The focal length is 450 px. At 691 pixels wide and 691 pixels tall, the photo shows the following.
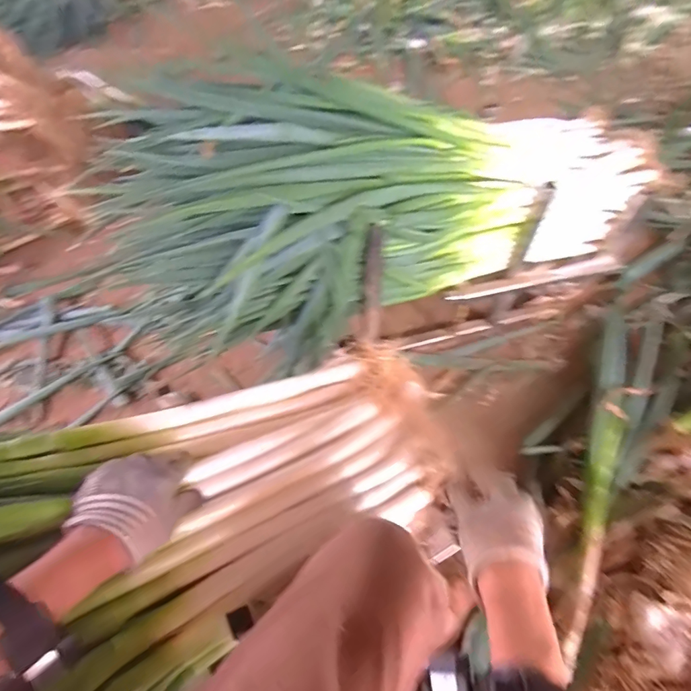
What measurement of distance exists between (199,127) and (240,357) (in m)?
0.526

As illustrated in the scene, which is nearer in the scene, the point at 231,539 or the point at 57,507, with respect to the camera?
the point at 57,507

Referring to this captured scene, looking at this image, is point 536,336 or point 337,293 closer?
point 337,293

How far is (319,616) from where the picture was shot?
36.9cm

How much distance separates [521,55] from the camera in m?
1.514

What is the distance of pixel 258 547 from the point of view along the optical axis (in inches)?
19.03

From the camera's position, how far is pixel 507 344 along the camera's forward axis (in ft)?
3.316

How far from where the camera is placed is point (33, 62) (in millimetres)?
1550

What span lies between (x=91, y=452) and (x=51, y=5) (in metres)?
1.947

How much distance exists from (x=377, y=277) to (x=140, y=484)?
487 mm

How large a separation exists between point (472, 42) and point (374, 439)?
1.575m

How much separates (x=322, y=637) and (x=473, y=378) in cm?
72.0

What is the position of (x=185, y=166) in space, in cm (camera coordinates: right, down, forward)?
(-22.7, -25.4, 63.5)

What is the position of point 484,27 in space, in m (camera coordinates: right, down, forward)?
(0.498, -1.137, 1.598)

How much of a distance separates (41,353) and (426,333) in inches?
35.61

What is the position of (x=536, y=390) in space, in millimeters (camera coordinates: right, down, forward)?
(407, 97, 955)

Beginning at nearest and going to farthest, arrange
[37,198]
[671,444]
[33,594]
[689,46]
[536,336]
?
1. [33,594]
2. [671,444]
3. [536,336]
4. [37,198]
5. [689,46]

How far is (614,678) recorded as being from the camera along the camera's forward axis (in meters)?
0.588

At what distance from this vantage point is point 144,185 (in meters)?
0.658

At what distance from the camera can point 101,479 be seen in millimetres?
433

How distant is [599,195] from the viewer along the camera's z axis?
0.826 m

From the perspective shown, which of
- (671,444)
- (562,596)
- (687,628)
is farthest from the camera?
(671,444)

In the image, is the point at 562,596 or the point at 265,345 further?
the point at 265,345
